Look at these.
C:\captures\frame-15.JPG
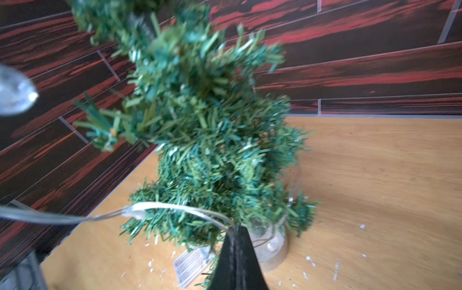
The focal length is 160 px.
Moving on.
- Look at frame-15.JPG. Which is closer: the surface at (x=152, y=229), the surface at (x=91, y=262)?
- The surface at (x=152, y=229)
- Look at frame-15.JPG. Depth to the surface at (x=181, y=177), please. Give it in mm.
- Around 178 millimetres
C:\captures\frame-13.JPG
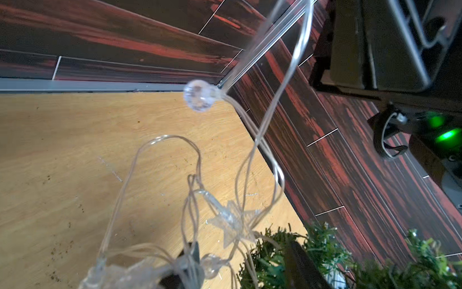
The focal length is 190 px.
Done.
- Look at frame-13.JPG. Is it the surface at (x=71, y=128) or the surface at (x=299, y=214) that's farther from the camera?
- The surface at (x=299, y=214)
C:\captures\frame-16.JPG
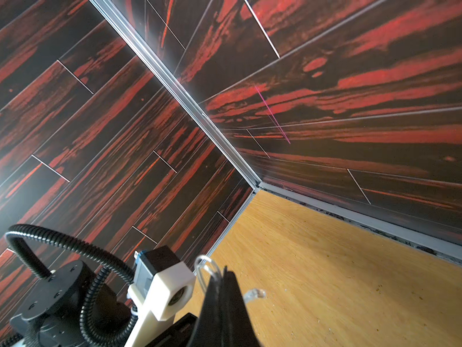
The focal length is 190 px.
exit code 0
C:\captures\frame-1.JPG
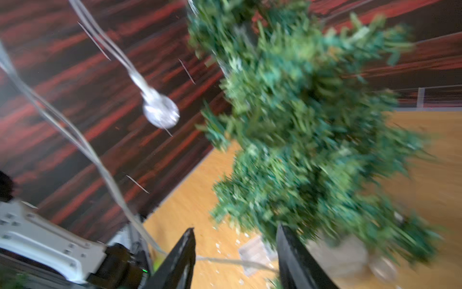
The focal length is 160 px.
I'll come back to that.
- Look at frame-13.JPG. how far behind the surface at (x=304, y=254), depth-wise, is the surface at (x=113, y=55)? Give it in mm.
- Around 276 millimetres
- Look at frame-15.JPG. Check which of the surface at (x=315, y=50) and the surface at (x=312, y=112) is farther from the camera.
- The surface at (x=312, y=112)
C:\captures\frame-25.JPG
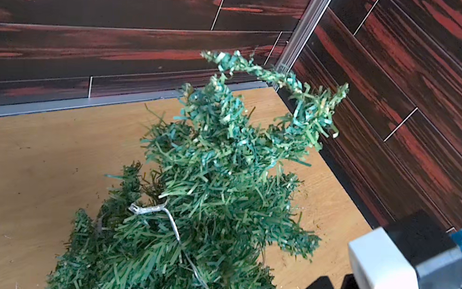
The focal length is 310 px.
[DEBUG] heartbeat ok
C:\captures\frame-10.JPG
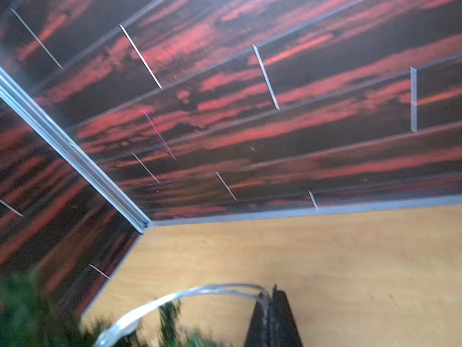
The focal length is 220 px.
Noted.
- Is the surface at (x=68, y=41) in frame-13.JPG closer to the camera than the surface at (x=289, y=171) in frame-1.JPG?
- No
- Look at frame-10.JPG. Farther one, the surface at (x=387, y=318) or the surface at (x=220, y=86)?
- The surface at (x=220, y=86)
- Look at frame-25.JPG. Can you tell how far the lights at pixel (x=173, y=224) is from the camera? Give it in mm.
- Around 229 millimetres
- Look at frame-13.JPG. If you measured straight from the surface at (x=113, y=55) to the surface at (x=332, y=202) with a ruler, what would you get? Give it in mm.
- Around 733 millimetres
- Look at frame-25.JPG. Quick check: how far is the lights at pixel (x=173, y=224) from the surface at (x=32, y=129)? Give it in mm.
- Around 465 millimetres
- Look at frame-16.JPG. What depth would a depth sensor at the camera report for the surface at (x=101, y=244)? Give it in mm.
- Around 621 millimetres
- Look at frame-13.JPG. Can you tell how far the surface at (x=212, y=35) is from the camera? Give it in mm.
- Around 454 millimetres
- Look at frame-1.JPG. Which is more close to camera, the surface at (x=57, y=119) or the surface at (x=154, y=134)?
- The surface at (x=57, y=119)
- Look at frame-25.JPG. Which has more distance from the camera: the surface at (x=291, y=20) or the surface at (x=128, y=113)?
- The surface at (x=291, y=20)
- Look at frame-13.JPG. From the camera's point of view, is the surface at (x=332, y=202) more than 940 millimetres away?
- No
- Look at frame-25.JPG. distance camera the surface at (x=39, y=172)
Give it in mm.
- Around 545 millimetres
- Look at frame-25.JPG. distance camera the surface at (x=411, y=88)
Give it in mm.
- Around 634 millimetres
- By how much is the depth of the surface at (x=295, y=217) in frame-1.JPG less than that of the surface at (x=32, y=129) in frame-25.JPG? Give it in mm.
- 432 millimetres
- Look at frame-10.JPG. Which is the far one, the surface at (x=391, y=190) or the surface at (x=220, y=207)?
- The surface at (x=220, y=207)
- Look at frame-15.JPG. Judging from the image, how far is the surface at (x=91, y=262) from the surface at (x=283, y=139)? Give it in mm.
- Around 579 millimetres
